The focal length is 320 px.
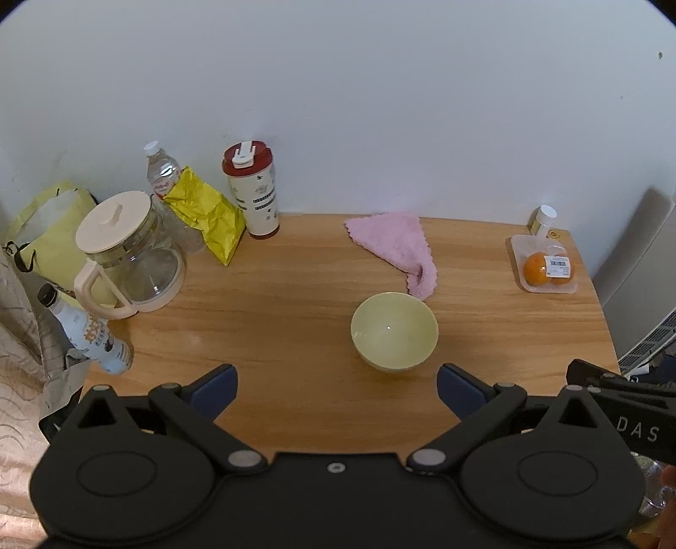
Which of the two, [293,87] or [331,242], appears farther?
[331,242]

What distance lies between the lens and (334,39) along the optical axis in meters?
0.343

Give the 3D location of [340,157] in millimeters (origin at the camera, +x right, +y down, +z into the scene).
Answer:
(8, -229, 527)

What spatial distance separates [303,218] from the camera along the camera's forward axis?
65.6cm

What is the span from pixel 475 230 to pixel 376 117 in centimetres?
31.4

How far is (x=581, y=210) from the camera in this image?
50.4 centimetres

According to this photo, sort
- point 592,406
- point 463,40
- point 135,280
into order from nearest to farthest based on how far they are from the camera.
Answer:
point 592,406 < point 463,40 < point 135,280

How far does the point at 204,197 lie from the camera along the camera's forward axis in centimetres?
53.0

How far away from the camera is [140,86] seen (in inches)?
15.22

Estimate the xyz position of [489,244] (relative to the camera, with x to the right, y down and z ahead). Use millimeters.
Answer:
(314, -85, 584)

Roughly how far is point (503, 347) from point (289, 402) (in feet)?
1.178

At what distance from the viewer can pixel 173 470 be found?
49 mm

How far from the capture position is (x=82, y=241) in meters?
0.401

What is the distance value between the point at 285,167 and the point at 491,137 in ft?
1.241

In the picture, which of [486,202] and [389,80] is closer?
[389,80]

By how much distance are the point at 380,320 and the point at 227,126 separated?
1.381 feet

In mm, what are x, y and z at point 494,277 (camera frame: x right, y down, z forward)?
(301, -16, 539)

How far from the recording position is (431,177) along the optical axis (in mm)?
540

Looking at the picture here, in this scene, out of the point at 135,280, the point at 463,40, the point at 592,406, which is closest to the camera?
the point at 592,406

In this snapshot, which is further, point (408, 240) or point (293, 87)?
point (408, 240)

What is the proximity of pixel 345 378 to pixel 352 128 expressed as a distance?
0.403 meters

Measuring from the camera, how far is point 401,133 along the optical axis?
1.550 ft

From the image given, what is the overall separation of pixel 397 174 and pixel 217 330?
0.429 metres
